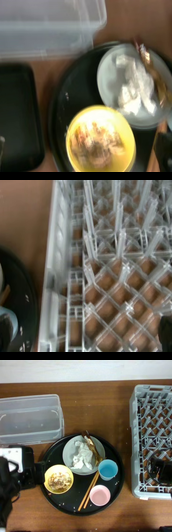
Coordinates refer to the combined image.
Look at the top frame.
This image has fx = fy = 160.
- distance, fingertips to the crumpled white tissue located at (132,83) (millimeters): 291
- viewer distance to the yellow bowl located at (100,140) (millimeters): 290
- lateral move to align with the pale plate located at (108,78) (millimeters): right: 65
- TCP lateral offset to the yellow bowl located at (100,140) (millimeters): right: 39
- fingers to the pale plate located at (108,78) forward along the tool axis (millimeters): 252
